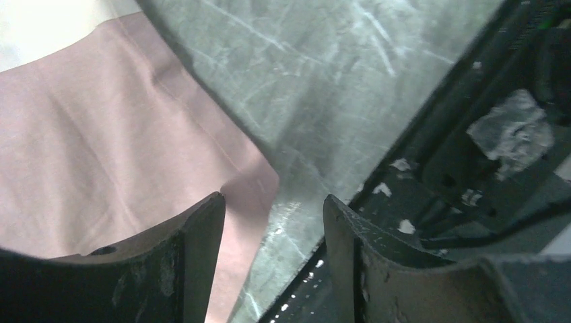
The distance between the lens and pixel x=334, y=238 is 11 cm.
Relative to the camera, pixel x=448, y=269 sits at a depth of 4 cm.
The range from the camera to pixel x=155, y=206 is 16 cm.
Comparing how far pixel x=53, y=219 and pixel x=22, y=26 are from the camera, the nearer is pixel x=22, y=26.
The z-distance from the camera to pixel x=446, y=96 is 16 cm.
